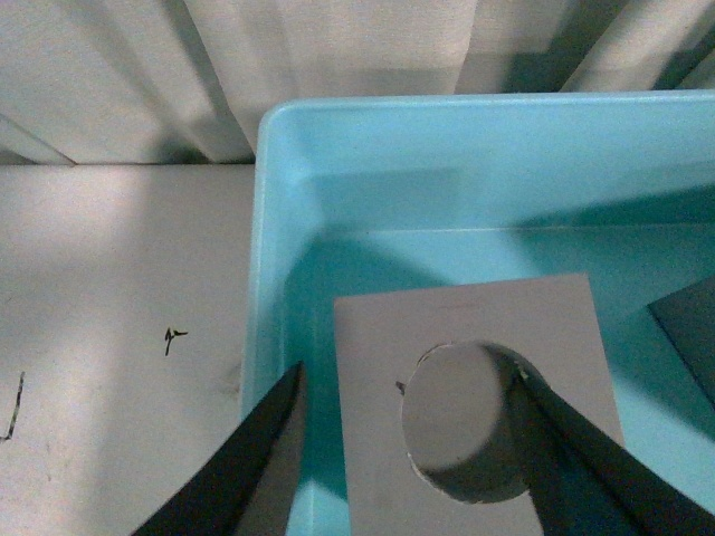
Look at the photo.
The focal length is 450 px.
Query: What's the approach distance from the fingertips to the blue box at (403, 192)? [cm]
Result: 13.8 centimeters
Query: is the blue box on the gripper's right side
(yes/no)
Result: Yes
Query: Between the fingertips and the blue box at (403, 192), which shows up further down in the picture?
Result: The fingertips
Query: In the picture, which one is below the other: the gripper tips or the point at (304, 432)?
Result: The point at (304, 432)
